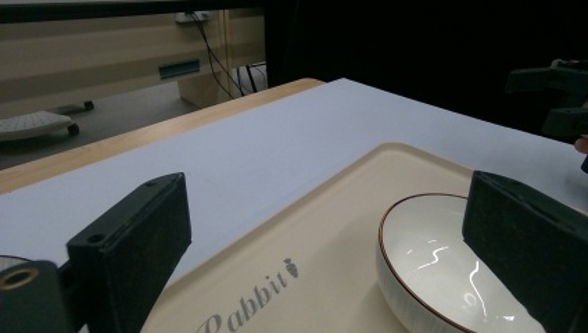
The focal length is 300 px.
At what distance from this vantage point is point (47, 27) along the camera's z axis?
3.394ft

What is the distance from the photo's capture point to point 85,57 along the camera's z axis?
114.8 centimetres

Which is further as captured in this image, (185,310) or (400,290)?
(185,310)

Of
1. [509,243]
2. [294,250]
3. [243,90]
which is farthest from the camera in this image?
[243,90]

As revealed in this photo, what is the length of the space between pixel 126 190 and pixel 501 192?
1.111 feet

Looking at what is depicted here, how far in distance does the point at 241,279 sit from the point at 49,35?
4.185 ft

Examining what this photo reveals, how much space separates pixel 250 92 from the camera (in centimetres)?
189.8

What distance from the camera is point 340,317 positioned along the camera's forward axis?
0.702 feet

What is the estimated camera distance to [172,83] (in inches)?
86.93

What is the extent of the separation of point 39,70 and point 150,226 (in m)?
1.377

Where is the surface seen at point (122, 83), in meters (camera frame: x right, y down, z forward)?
(-0.734, -0.355, 1.280)

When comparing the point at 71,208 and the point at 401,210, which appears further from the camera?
the point at 71,208

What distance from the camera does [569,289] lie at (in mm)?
62

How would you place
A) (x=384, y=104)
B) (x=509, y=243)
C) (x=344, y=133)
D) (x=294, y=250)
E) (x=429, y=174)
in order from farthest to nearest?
(x=384, y=104)
(x=344, y=133)
(x=429, y=174)
(x=294, y=250)
(x=509, y=243)

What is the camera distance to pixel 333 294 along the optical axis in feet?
0.751

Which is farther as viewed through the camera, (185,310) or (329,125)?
(329,125)

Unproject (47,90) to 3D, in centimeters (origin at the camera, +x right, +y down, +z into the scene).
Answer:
(-91.8, -28.3, 111.1)

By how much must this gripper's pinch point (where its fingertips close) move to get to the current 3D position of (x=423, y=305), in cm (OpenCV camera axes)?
(5.8, 6.5, 4.2)

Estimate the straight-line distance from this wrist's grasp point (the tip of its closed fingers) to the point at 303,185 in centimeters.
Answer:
23.0

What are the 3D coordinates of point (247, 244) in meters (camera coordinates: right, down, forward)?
(-0.040, 0.068, 0.260)

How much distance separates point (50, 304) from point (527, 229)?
0.322 ft

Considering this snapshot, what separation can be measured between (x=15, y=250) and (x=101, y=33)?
118.9cm

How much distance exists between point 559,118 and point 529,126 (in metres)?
0.654

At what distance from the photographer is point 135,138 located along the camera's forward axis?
1.478 feet

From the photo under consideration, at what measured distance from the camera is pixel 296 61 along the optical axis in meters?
1.383

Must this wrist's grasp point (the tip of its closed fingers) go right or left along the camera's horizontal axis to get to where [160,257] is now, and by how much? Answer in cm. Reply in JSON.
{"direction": "left", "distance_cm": 4.3}

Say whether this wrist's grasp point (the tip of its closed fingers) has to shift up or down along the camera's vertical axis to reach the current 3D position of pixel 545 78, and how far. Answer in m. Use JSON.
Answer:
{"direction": "up", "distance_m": 0.105}
